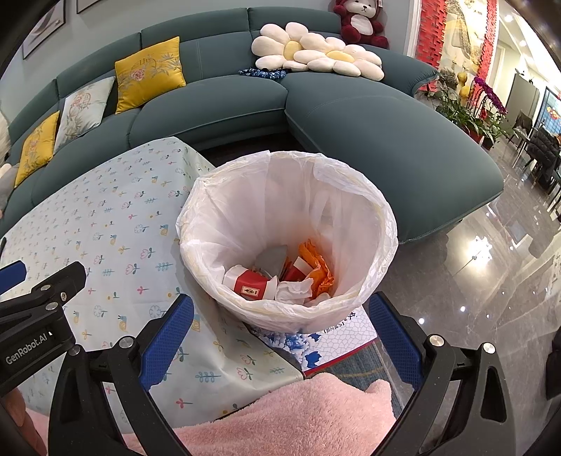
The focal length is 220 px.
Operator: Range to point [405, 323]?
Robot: 76 mm
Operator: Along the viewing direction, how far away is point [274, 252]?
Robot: 434 mm
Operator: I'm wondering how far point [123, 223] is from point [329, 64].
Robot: 1200 mm
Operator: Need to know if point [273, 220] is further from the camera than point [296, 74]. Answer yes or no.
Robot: no
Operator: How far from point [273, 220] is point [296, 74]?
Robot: 932 mm
